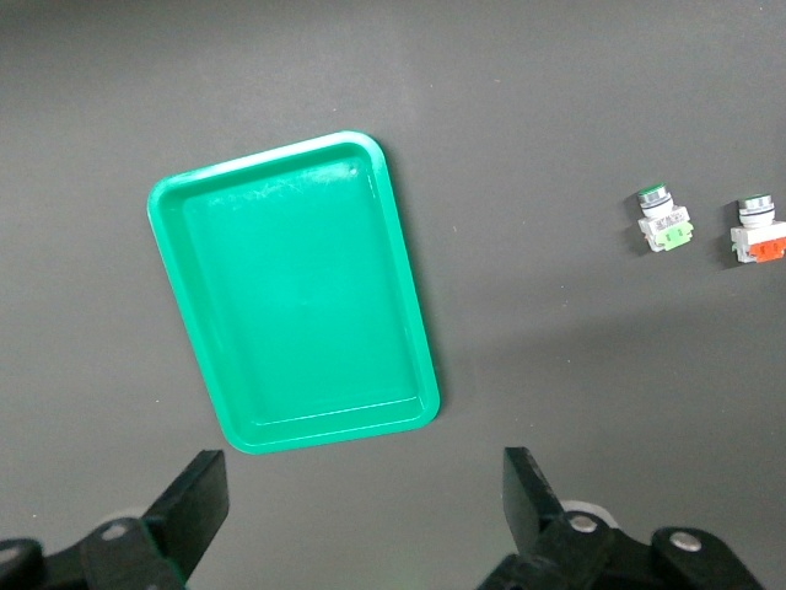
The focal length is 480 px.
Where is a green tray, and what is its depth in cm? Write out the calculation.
Location: (279, 240)
Endpoints: (258, 153), (330, 441)
Size in the image = √((330 - 258)² + (441 - 153)²) = 297 px
Real size ≈ 33.2 cm
Depth = focal length · real size / size in the image = 480 · 33.2 / 297 = 53.7 cm
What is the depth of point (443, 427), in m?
0.573
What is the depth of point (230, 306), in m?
0.558
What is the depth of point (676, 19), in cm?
44.5
